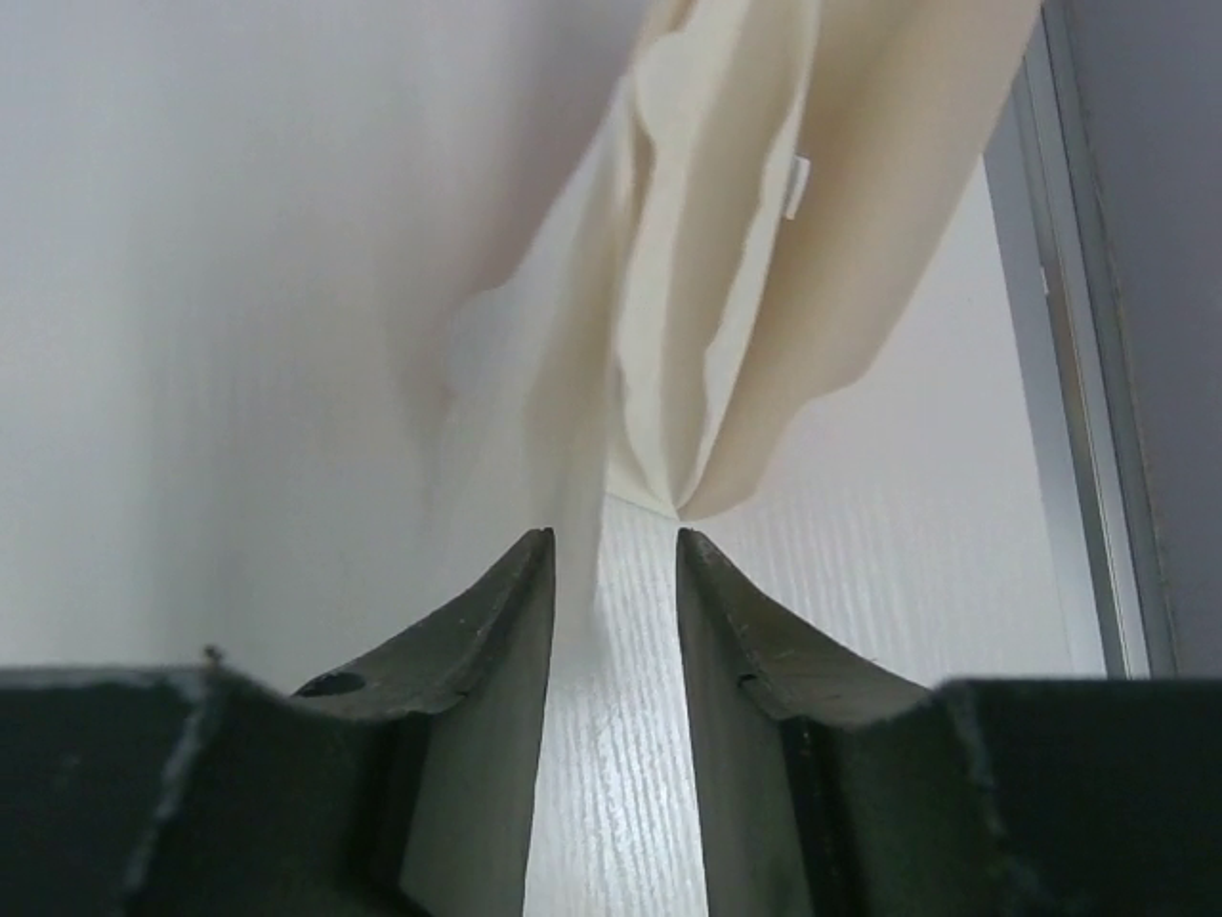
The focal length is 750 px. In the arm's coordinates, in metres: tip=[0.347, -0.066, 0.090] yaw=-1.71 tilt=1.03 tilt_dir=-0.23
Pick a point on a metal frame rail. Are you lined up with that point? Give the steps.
Metal frame rail: pixel (1089, 383)
Going straight down, the gripper lands at: (580, 554)
Error right in the image ~ 0.193 m
Error up in the image ~ 0.062 m
Image right, in the arm's axes = (cos(yaw), sin(yaw)) = (cos(-1.71), sin(-1.71)) = (-0.139, -0.990)
Image up, in the arm's axes = (-sin(yaw), cos(yaw)) = (0.990, -0.139)
Move = error right * image right + error up * image up = 0.193 * (-0.139, -0.990) + 0.062 * (0.990, -0.139) = (0.035, -0.200) m
New position = tip + move = (0.347, -0.066) + (0.035, -0.200) = (0.382, -0.266) m
Distance to move = sqrt(0.035**2 + (-0.200)**2) = 0.203 m
Lined up (within 0.02 m)? 0.203 >= 0.02, so no
